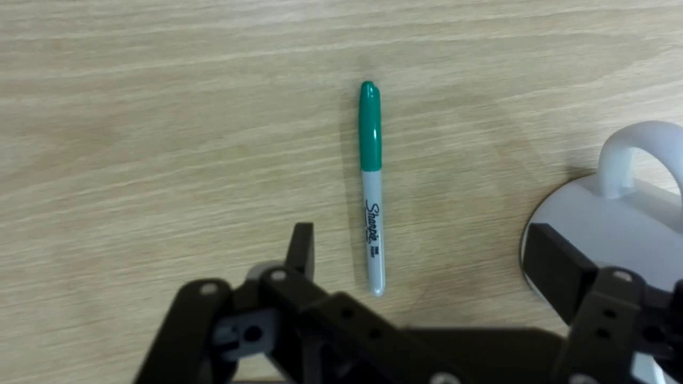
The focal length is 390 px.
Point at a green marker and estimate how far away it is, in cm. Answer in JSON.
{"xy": [368, 108], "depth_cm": 22.3}
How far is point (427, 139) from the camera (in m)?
0.242
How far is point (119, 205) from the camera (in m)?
0.235
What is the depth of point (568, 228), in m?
0.235
